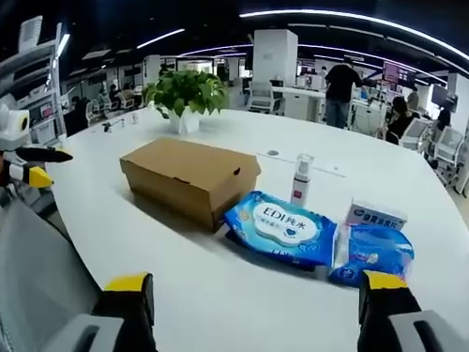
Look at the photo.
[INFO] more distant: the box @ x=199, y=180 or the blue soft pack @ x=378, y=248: The box
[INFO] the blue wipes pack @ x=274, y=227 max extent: 17.6 cm
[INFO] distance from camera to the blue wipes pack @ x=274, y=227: 30.6 cm
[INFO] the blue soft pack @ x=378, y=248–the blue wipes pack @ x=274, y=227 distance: 16.6 cm
